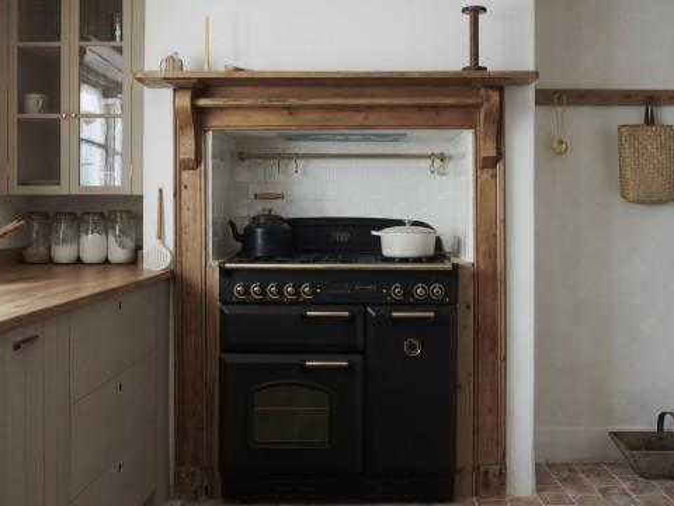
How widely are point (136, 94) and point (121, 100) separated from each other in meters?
0.07

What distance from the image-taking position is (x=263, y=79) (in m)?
2.85

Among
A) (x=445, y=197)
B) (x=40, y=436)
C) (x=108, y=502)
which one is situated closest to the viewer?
(x=40, y=436)

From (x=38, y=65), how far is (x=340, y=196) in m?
1.47

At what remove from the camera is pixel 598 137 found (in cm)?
344

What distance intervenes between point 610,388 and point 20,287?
264 cm

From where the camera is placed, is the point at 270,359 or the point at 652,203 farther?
the point at 652,203

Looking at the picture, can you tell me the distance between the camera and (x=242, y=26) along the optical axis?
9.89ft

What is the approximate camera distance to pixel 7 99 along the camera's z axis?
3.28m

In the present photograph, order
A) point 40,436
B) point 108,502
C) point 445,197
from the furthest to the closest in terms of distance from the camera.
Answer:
1. point 445,197
2. point 108,502
3. point 40,436

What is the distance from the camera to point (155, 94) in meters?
3.01

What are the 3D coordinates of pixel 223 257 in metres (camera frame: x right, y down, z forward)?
(-0.50, 0.02, 3.22)

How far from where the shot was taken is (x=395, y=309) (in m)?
2.84

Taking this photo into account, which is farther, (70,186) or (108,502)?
(70,186)

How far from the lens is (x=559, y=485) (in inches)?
122

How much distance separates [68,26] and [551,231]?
7.86ft

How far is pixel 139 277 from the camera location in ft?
8.64

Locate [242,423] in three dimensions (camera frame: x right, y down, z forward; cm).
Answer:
(-37, 67, 289)

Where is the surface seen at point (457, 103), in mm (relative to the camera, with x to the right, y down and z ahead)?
(478, -595, 2870)

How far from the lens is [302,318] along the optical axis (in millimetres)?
2845

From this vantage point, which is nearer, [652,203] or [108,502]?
[108,502]

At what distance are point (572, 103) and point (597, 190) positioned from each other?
1.42 ft

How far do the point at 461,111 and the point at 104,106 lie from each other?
1573 millimetres
